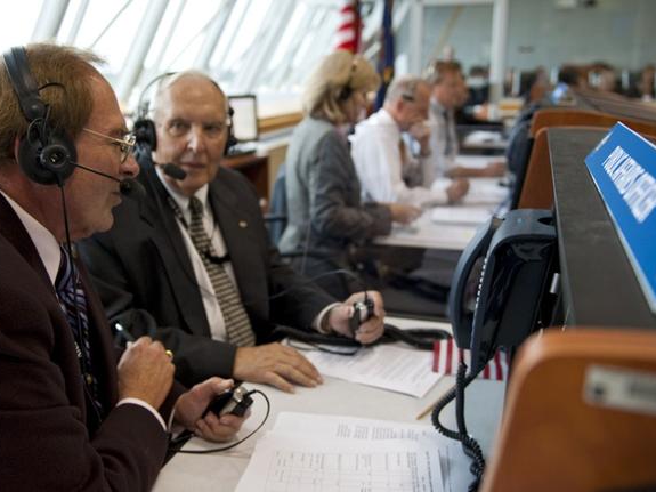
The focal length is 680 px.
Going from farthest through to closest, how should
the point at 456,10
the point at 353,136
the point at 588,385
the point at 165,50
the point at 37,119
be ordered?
the point at 456,10
the point at 165,50
the point at 353,136
the point at 37,119
the point at 588,385

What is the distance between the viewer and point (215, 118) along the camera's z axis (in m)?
1.81

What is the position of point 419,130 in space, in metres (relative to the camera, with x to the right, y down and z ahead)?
(0.49, -0.62, 3.69)

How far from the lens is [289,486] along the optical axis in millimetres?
993

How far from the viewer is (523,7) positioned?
8.66 metres

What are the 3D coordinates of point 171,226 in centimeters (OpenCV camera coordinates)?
(-39, -5, 168)

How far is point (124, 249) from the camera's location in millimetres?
1587

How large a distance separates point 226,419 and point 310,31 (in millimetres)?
9800

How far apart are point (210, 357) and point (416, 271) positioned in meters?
1.05

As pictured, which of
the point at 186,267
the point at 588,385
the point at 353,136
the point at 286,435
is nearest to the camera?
the point at 588,385

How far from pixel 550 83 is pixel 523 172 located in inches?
219

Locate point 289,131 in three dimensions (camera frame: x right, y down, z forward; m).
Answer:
(-0.38, -1.11, 6.54)

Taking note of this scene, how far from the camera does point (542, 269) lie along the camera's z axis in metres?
0.87

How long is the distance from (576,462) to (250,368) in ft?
3.55

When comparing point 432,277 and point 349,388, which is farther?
point 432,277

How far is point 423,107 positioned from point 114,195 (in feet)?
8.67

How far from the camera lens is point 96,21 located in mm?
4599

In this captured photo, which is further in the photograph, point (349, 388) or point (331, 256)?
point (331, 256)

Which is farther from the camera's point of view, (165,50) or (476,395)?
(165,50)

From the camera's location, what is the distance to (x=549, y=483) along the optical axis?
37 centimetres

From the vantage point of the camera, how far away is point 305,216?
9.10ft

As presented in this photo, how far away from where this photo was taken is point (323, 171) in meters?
2.67

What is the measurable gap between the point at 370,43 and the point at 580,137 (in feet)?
27.9
